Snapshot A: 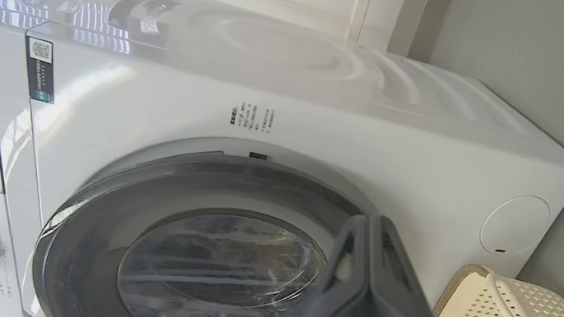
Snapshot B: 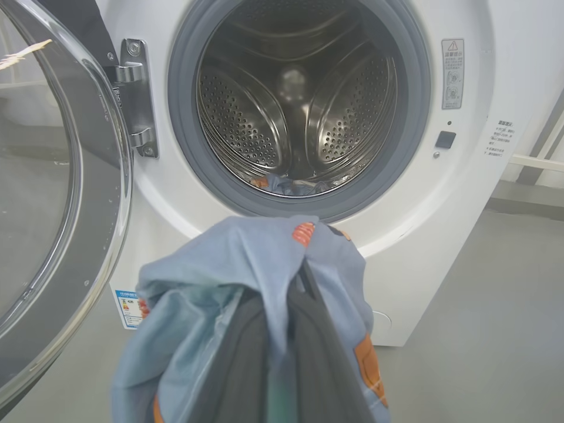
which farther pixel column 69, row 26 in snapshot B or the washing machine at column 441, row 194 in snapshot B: The washing machine at column 441, row 194 in snapshot B.
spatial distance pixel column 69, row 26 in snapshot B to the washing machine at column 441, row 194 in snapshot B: 44.2 centimetres.
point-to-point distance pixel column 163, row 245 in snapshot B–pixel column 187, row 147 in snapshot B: 15.4 centimetres.
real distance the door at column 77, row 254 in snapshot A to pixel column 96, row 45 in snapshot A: 22.5 centimetres.
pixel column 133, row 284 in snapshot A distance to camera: 54.3 centimetres.
